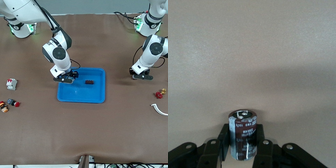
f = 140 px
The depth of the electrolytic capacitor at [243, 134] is 134 millimeters.
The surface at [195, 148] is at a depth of 109 millimeters.
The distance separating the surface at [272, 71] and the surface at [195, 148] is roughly 109 millimeters.
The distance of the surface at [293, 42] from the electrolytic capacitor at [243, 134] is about 115 millimeters.
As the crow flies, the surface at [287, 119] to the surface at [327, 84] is 64 millimeters.
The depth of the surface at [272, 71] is 159 millimeters.
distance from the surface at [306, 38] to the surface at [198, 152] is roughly 159 millimeters
